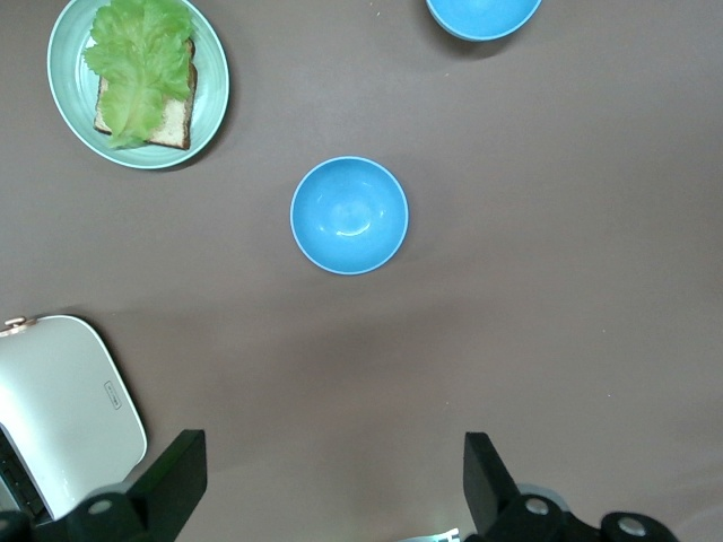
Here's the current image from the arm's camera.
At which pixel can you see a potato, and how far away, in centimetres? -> No potato in view, so I can't say.
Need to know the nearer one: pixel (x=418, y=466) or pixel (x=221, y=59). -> Going with pixel (x=221, y=59).
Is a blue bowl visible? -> yes
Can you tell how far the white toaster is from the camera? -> Roughly 48.5 centimetres.
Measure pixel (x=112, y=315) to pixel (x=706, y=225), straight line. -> 79.1 centimetres
